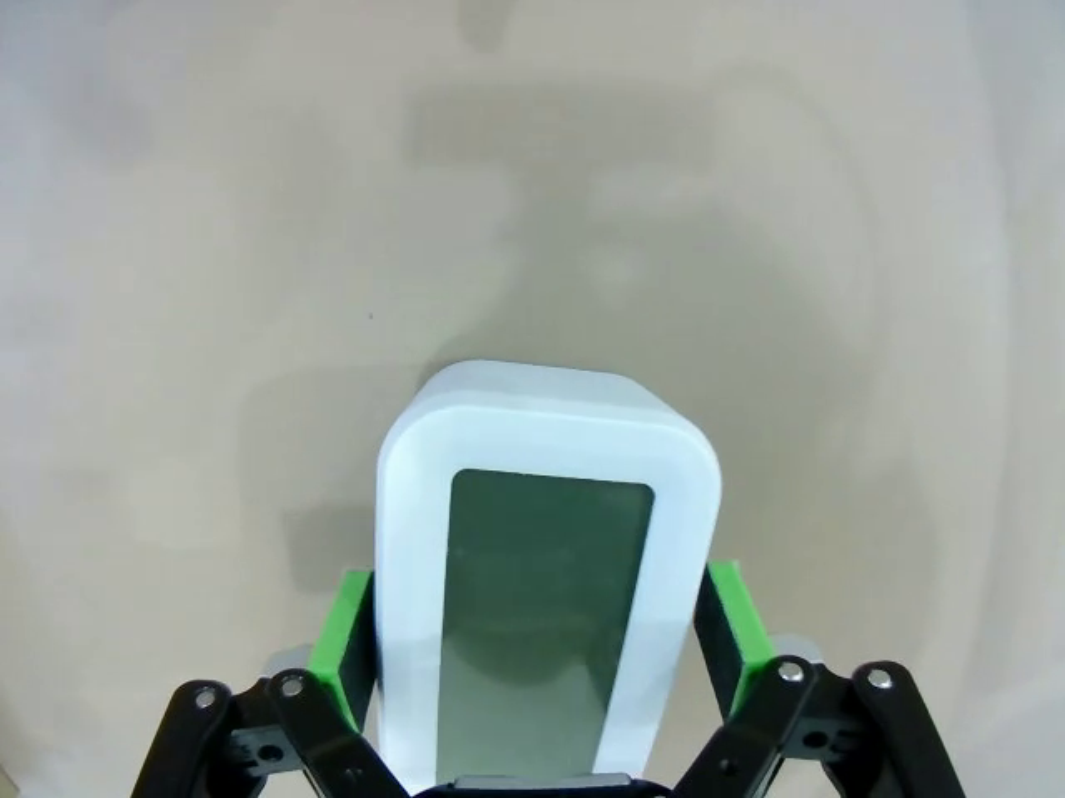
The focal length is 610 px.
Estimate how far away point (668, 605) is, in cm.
11.2
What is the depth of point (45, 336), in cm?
14.7
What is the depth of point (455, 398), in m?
0.10
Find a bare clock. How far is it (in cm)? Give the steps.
Position in the image: (549, 566)
Endpoints: (377, 573), (698, 580)
Size in the image = √((698 - 377)² + (580 - 573)²) = 321 px
Real size ≈ 6.1 cm
Depth = focal length × real size / size in the image = 610 × 6.1 / 321 = 11.6 cm
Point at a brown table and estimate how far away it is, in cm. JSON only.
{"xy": [202, 250], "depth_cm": 14.5}
